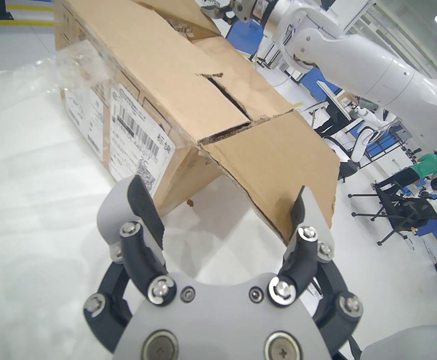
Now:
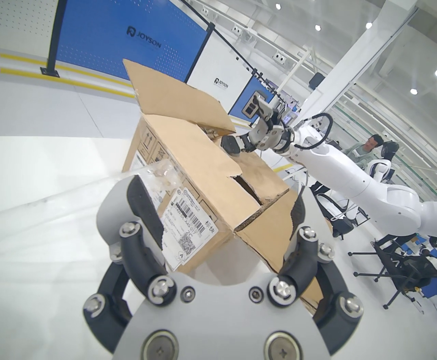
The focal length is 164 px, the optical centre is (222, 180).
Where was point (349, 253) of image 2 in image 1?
[348, 195]
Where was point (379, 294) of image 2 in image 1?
[374, 231]
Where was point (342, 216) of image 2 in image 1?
[347, 159]
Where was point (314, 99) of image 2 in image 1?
hidden
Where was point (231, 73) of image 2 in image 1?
out of view
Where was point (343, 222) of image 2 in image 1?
[347, 164]
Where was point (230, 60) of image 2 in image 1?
out of view
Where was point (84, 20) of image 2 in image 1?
out of view
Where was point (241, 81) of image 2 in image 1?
out of view
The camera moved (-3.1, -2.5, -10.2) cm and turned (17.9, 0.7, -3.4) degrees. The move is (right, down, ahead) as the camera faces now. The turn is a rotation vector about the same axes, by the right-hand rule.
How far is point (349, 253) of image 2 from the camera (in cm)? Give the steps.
In image 1: (348, 195)
Lens distortion: too large to triangulate
Depth ≈ 241.7 cm
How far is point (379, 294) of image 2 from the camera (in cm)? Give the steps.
In image 1: (374, 231)
Lens distortion: too large to triangulate
Depth ≈ 201.7 cm
